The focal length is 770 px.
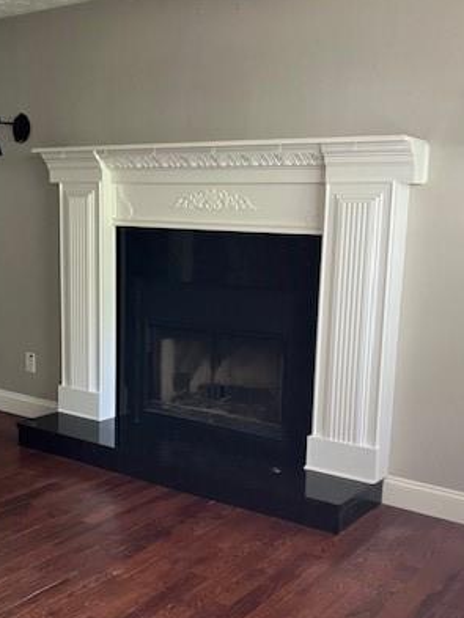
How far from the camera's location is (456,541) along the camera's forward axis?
10.2 feet

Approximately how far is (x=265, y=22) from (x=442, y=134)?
3.27 feet

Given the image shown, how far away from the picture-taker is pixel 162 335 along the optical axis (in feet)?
13.6

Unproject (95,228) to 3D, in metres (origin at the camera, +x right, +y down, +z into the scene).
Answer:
(-0.73, -0.43, 4.11)

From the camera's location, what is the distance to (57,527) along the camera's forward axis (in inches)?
122

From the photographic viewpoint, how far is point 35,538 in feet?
9.79

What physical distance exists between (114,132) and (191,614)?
2634mm

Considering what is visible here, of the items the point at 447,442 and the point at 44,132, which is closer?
the point at 447,442

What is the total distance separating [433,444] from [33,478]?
1.87 metres

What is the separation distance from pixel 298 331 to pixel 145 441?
0.98 metres

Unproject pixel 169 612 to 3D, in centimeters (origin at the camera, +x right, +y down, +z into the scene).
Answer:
(-21, 100, 247)

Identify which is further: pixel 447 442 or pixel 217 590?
pixel 447 442

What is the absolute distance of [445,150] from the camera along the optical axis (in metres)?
3.23

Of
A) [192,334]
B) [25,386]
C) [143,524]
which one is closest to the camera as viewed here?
[143,524]

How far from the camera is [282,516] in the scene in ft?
10.7

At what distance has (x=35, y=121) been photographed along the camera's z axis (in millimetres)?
4473

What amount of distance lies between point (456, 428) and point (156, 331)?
166cm

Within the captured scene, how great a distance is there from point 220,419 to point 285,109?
1.56 m

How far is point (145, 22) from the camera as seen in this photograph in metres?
3.98

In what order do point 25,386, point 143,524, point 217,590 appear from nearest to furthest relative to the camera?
1. point 217,590
2. point 143,524
3. point 25,386

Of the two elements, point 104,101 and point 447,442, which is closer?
point 447,442

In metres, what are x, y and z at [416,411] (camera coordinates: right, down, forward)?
(0.80, 0.45, 3.40)

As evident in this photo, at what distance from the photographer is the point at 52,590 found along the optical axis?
2585mm
